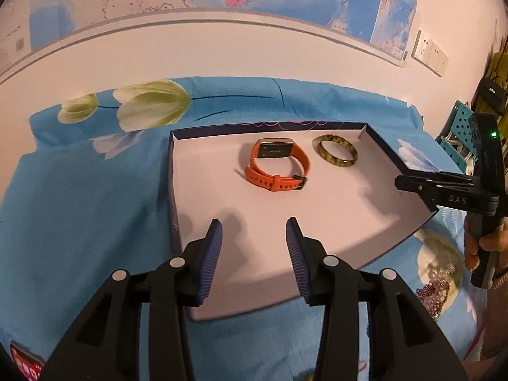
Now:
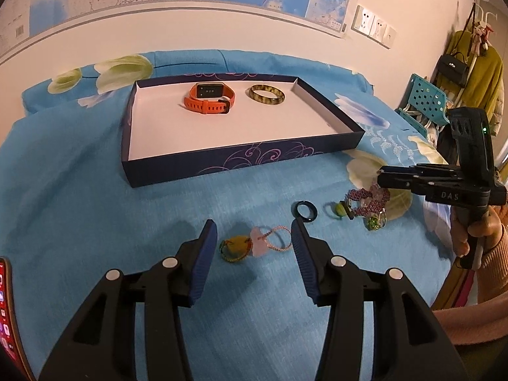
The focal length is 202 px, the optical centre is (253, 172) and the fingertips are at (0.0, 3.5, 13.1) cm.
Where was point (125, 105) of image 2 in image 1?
[159, 166]
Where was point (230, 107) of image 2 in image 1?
[305, 183]
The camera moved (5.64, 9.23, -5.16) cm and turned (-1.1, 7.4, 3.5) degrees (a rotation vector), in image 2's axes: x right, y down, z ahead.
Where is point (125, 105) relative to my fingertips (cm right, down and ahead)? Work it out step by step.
In image 1: (159, 166)
Lens distortion: too large to triangulate
Depth by eye ~ 23.6 cm
Right of the camera ~ -18.4 cm
Down from the camera ~ -9.7 cm
From the fingertips = (right, down, depth) - fingertips = (-18.4, -9.7, 23.6) - (0.0, 3.5, 13.1) = (-18.4, -13.2, 10.5) cm
Would closing now pinch that exact spot? no
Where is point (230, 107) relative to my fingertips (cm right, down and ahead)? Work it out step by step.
In image 1: (305, 183)
Lens distortion: small
Without the rotation = (305, 183) rotated by (1.1, -7.4, -3.5) degrees = (278, 177)
Disparity in y = 177 - 107 = 70 px
Pixels from centre = 177 - 172 = 5 px
Depth = (focal length * move down - pixels from centre * move ahead) / disparity = (202 * 9.23 - 5 * (-5.16)) / 70 = (1864.46 - (-25.8)) / 70 = 1890.26 / 70 = 27.0 cm
Right of the camera ~ -3.2 cm
Down from the camera ~ -9.1 cm
From the fingertips = (right, down, depth) - fingertips = (-3.2, -9.1, 27.0) - (0.0, 3.5, 13.1) = (-3.2, -12.6, 13.9) cm
Would closing now pinch that exact spot? no
